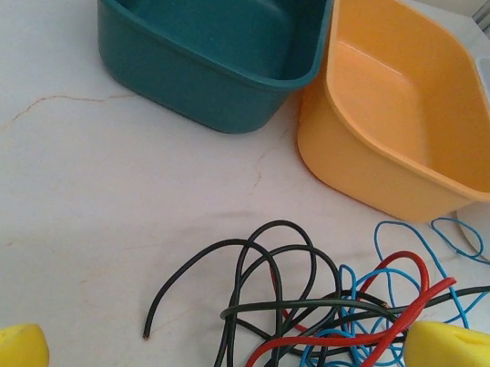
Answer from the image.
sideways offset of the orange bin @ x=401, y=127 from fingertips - Right by 0.184 m
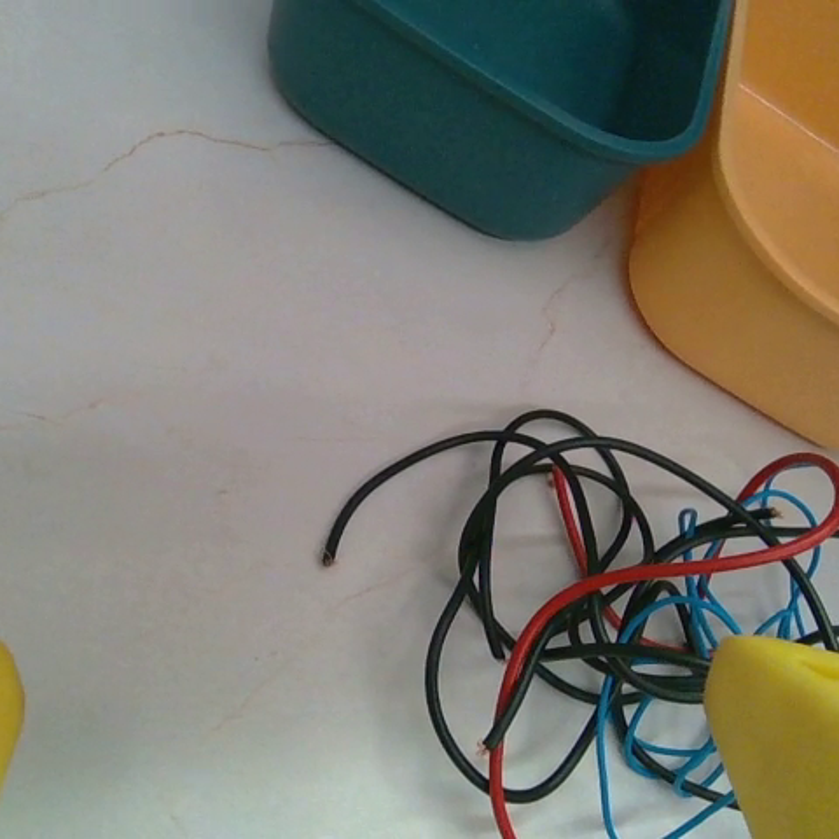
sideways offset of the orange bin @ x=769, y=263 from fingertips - Right by 0.132 m
